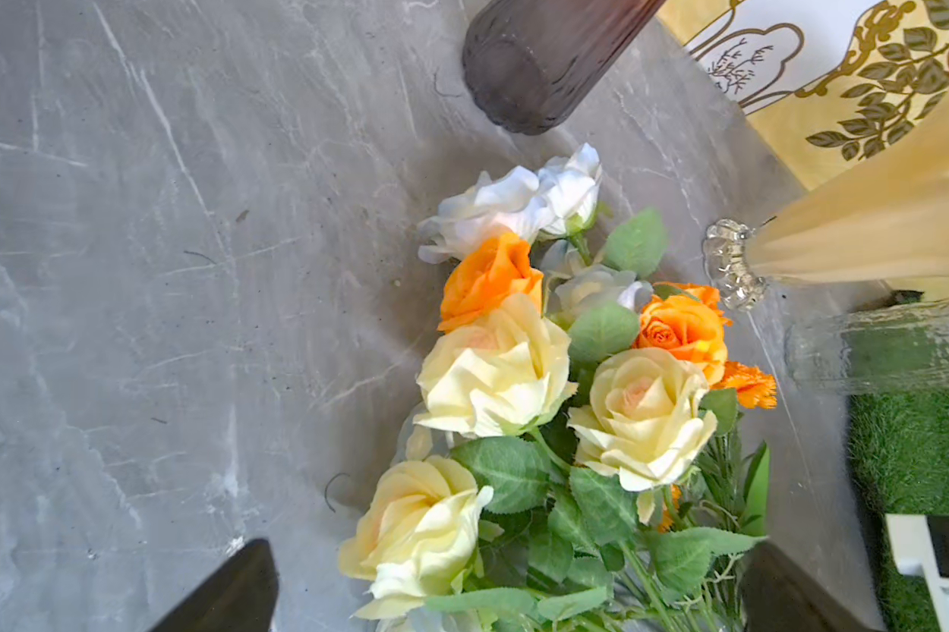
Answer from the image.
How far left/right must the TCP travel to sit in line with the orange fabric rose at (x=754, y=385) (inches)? right 7.0 inches
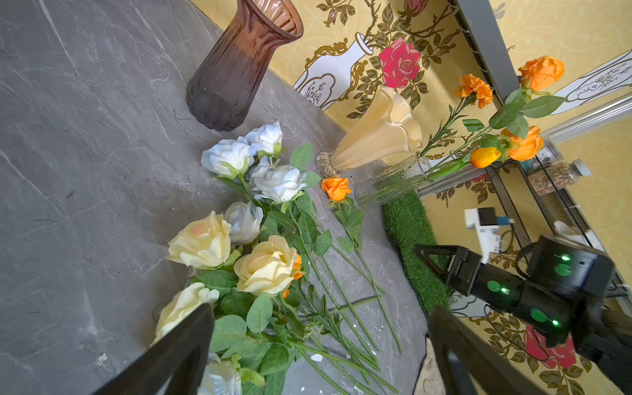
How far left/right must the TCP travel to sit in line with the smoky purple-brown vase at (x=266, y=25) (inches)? left 2.4 inches
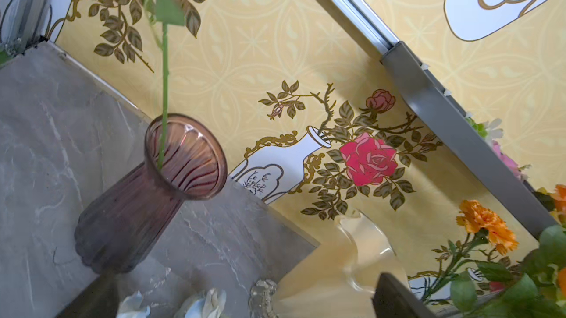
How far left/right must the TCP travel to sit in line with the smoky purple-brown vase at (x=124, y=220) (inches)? left 5.2 inches
